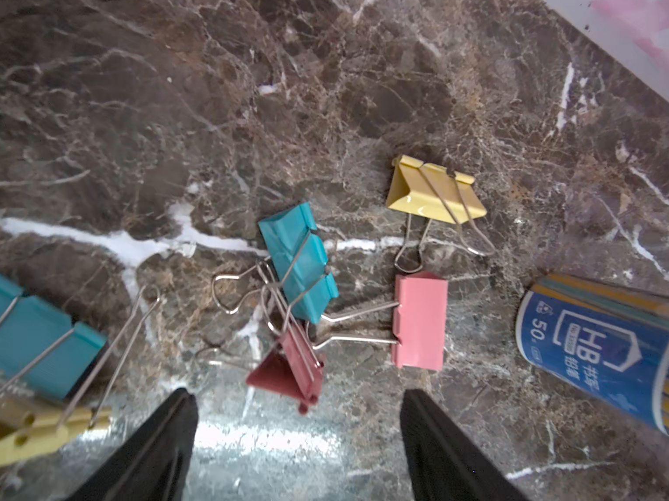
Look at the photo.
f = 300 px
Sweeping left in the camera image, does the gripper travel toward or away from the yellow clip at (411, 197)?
away from
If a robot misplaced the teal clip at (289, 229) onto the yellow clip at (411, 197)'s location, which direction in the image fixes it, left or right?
left
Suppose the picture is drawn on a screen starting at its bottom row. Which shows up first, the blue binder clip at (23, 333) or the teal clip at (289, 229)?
the blue binder clip
